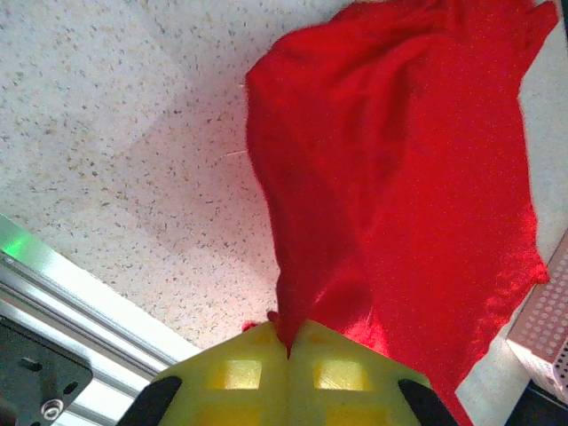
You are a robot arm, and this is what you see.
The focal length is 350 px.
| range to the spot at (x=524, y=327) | 643 mm |
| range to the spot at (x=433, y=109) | 375 mm |
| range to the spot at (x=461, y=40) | 389 mm |
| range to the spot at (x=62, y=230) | 245 mm |
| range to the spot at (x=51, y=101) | 228 mm |
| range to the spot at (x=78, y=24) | 227 mm |
